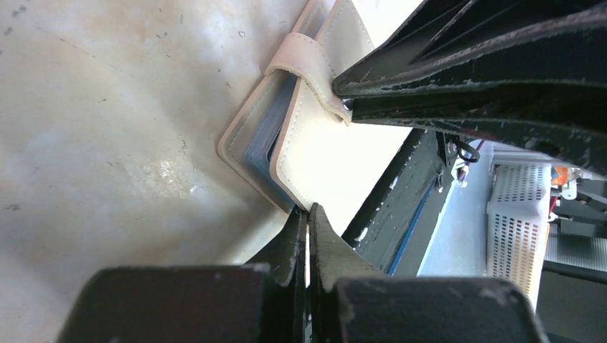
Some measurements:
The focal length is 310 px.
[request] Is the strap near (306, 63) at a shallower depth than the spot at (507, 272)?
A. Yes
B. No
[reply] A
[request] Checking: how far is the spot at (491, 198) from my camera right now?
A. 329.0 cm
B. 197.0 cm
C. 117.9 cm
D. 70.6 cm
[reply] D
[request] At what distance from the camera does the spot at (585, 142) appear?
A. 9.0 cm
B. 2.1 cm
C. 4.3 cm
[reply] A
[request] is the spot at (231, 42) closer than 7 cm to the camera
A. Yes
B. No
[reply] B
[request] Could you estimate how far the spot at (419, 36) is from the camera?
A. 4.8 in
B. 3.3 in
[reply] A
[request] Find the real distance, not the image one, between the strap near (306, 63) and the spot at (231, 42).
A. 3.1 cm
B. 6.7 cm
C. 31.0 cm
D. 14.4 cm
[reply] A
